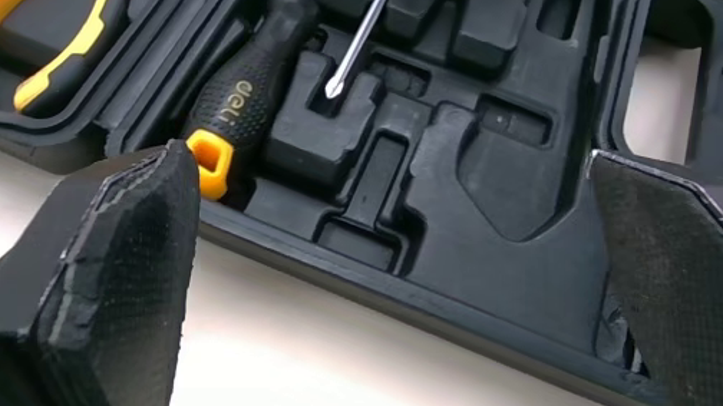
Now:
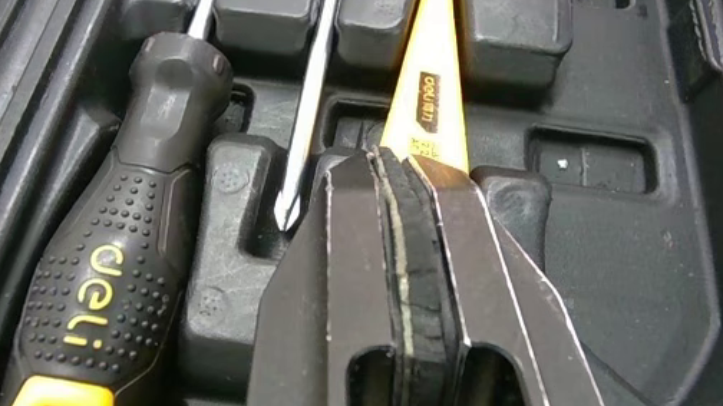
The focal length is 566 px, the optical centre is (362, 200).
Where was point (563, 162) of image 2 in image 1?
[499, 119]
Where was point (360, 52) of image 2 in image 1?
[395, 25]
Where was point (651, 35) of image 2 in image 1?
[574, 59]
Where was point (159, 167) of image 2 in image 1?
[274, 55]
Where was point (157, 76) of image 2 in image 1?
[282, 8]
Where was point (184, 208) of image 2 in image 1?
[282, 78]
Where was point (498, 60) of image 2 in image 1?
[471, 48]
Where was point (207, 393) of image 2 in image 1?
[270, 175]
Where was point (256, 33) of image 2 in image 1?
[338, 0]
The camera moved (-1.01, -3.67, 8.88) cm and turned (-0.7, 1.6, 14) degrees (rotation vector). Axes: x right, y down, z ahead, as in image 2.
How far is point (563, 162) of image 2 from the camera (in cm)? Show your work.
Match in image 1: (499, 119)
Lens distortion: small
Corrected for the turn = (499, 119) rotated by (0.7, -1.6, -14) degrees = (458, 84)
Disparity in x = 458 − 563 = -105 px
Pixels from centre = 458 − 362 = 96 px
Depth = (focal length × move right − pixels from centre × move ahead) / disparity = (566 × (-1.01) − 96 × 8.88) / (-105) = (-571.66 − 852.48) / (-105) = -1424.14 / (-105) = 13.6 cm
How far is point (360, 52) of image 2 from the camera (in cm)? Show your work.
Match in image 1: (395, 25)
Lens distortion: small
Corrected for the turn = (395, 25) rotated by (0.7, -1.6, -14) degrees = (335, 17)
Disparity in y = 17 − 52 = -35 px
Pixels from centre = 17 − 200 = -183 px
Depth = (focal length × move down − pixels from centre × move ahead) / disparity = (566 × (-3.67) − (-183) × 8.88) / (-35) = (-2077.22 − (-1625.04)) / (-35) = -452.18 / (-35) = 12.9 cm
